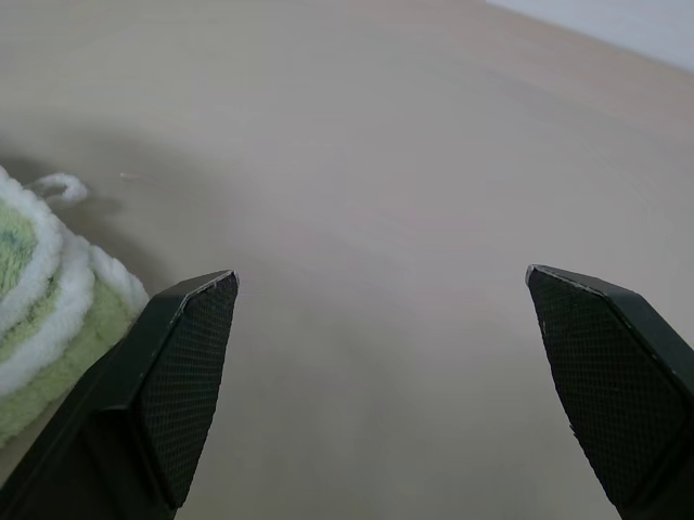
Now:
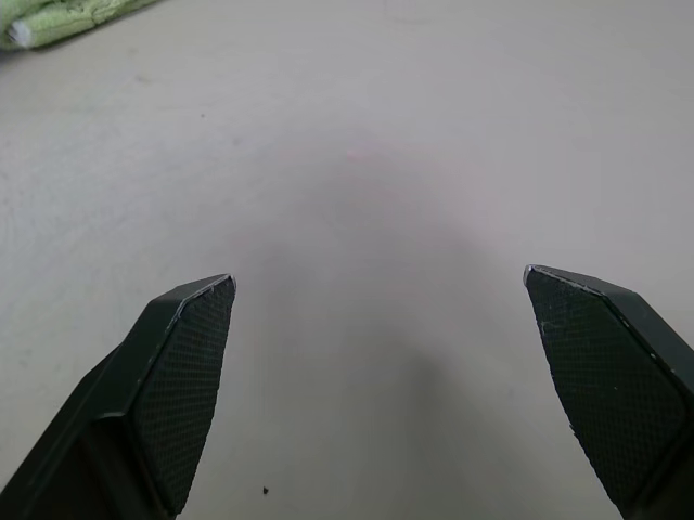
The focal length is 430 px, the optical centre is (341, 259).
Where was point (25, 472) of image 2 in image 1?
on the gripper
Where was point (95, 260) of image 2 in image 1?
out of view
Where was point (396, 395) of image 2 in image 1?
hidden
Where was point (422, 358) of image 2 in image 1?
hidden
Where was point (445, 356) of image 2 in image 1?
hidden
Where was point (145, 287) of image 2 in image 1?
out of view
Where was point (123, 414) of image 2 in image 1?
on the gripper
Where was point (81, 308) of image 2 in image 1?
out of view
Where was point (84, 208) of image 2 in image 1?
out of view
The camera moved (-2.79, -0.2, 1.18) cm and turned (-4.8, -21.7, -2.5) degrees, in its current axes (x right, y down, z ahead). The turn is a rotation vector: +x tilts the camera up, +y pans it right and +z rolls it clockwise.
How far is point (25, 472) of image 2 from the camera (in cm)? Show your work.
In image 1: it moves with the camera, so can't triangulate
Depth by eye ≈ 5.3 cm
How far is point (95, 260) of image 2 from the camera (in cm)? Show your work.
In image 1: out of view, so can't triangulate
Depth by eye ≈ 18.8 cm
